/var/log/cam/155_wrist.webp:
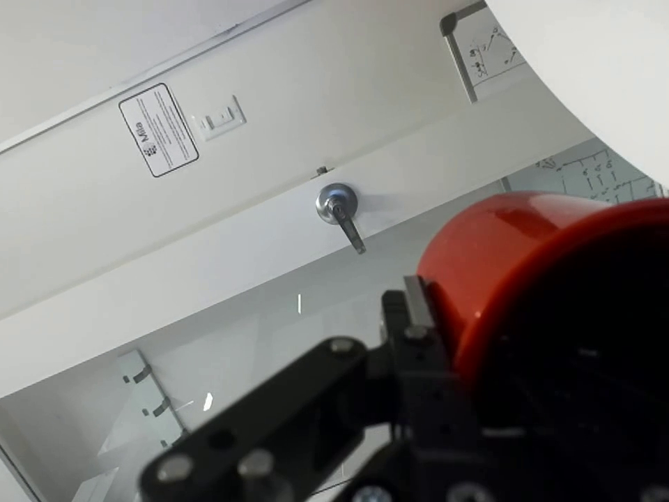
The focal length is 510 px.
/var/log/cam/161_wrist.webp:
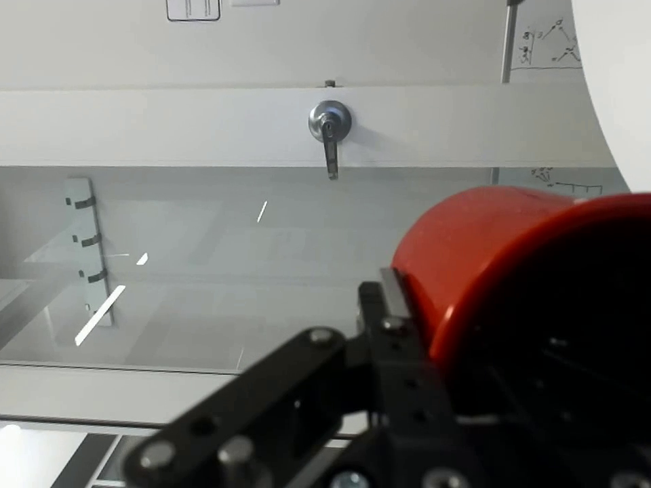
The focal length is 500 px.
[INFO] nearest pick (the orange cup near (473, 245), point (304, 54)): The orange cup near (473, 245).
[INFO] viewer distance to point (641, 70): 0.41m.
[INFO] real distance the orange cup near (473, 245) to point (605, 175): 1.38m.
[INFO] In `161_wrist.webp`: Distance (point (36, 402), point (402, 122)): 1.45m.
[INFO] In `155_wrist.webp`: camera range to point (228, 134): 1.39m.
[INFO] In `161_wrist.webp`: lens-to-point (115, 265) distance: 1.60m.
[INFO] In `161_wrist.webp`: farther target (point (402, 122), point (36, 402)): Point (36, 402).
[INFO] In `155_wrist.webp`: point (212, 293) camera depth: 1.28m.
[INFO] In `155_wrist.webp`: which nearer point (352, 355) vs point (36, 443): Point (352, 355).
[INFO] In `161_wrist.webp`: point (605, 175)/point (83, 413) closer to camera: Point (605, 175).
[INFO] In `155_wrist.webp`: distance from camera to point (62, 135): 1.39m.
